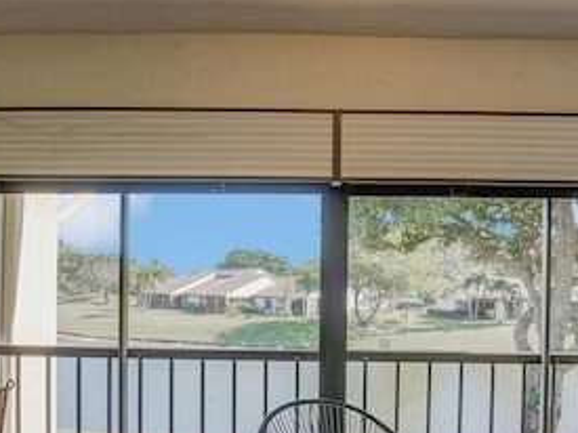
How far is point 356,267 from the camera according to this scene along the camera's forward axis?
9.60 feet

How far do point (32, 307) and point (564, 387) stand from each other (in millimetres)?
2439

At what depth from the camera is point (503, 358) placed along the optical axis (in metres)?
2.87

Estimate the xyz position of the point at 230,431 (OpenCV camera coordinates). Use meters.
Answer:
(-0.26, 1.00, 3.06)

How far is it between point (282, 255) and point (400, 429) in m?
0.96

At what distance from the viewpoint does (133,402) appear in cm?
305

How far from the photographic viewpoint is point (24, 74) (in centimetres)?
302

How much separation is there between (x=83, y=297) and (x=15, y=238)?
416mm

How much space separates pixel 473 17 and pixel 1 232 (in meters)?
2.30

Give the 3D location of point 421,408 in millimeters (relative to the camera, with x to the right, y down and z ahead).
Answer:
(617, 890, 2967)

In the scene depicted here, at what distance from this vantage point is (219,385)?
10.1 ft

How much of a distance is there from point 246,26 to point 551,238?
1.63 m

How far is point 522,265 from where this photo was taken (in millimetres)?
2870

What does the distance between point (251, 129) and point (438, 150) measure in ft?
2.60

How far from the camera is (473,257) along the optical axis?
2.89 m

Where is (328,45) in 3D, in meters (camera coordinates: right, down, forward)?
(0.18, -0.74, 2.87)

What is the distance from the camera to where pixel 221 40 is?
2.91 meters

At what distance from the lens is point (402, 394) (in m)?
2.97
